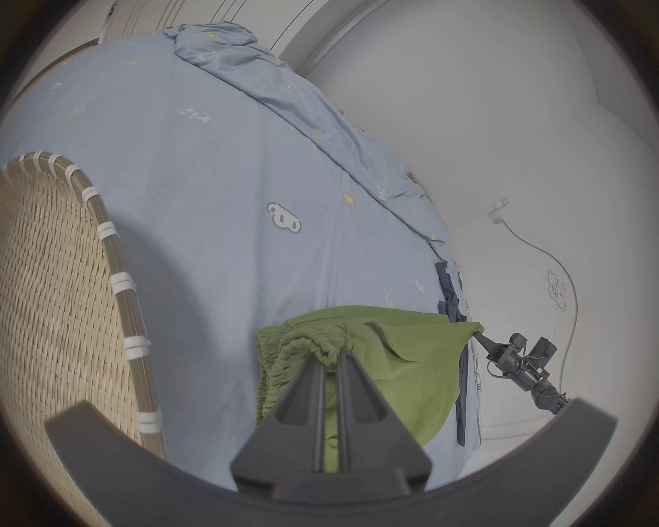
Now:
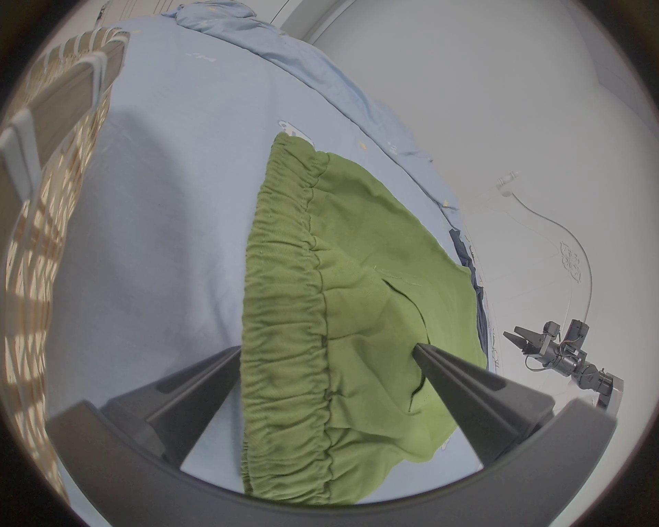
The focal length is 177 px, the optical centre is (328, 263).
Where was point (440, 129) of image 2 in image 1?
[434, 154]
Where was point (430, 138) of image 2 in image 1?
[424, 163]
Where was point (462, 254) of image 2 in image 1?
[446, 288]
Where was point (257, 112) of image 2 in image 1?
[248, 199]
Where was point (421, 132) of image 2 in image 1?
[416, 157]
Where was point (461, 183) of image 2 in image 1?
[453, 207]
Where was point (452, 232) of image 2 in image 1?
[438, 264]
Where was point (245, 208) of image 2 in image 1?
[244, 318]
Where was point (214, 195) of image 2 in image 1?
[221, 313]
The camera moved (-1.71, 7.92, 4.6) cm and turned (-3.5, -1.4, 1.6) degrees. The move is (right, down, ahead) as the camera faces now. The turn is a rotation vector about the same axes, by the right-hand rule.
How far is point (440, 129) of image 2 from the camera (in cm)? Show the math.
In image 1: (434, 154)
Lens distortion: too large to triangulate
Depth ≈ 106.6 cm
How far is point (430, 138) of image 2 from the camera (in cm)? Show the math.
In image 1: (424, 163)
Lens distortion: too large to triangulate
Depth ≈ 117.2 cm
